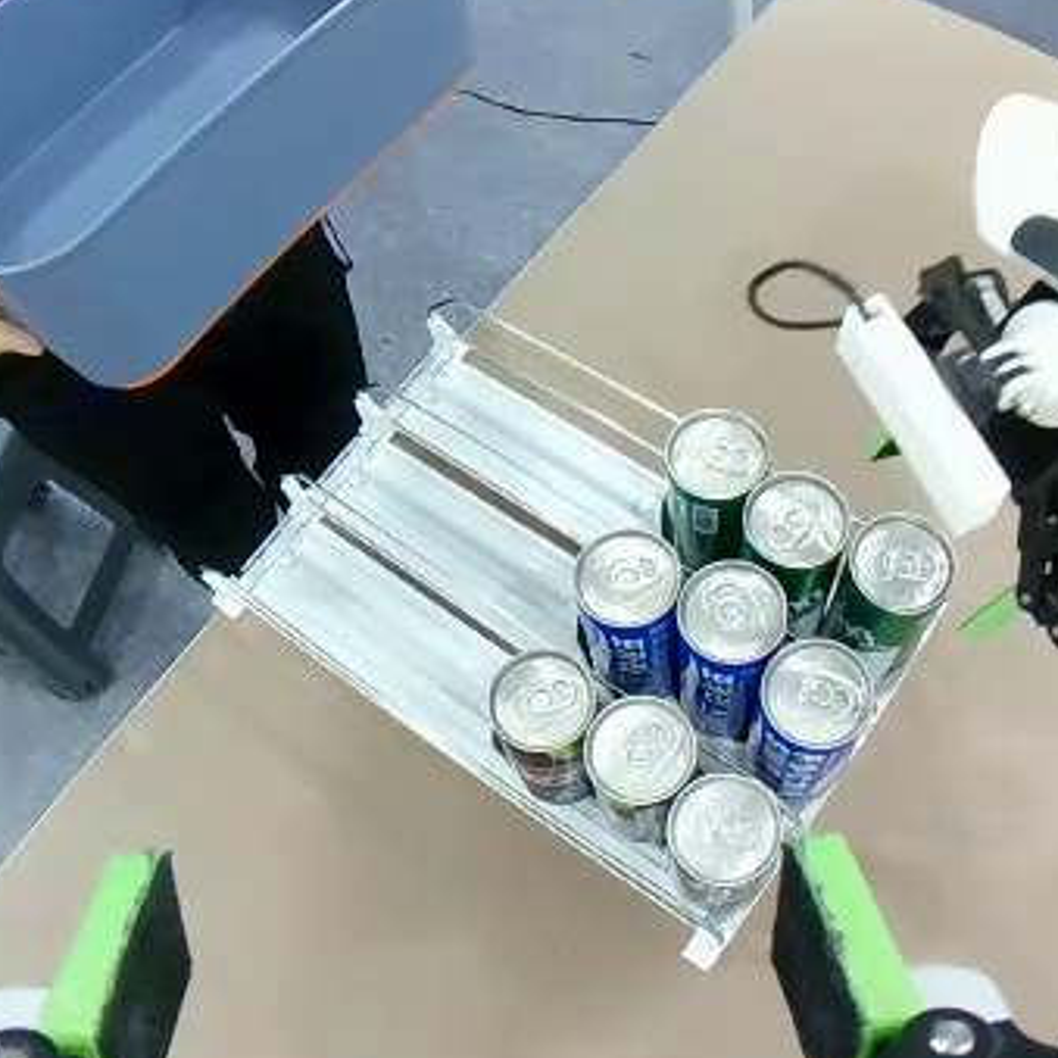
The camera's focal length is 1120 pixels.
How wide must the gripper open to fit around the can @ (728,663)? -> 4.3 cm
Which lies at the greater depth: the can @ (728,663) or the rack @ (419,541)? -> the rack
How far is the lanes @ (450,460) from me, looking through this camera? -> 72.7 cm
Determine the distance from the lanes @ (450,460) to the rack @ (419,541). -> 6.0 cm
